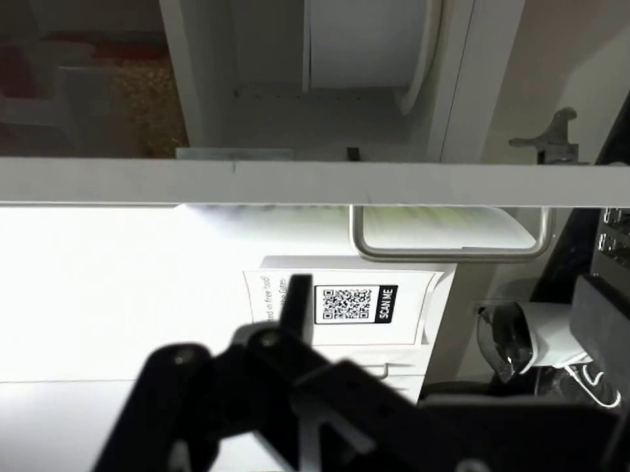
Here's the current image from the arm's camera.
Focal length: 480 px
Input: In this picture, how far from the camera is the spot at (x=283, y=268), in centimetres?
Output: 65.1 centimetres
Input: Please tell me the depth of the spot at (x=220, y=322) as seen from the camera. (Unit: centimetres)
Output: 75.4 centimetres
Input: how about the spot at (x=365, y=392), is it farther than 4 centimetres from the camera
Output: Yes
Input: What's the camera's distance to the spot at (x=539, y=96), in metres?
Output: 0.837 metres
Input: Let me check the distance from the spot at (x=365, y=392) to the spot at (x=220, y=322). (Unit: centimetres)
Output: 69.1 centimetres
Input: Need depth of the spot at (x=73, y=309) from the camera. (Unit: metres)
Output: 0.730 metres
